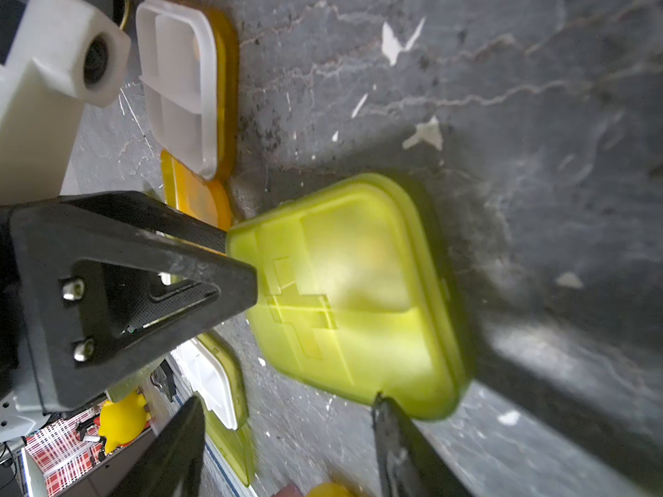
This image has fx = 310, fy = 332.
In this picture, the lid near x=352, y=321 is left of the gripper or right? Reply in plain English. right
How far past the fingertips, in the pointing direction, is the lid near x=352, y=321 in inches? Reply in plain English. Still 0.7 inches.
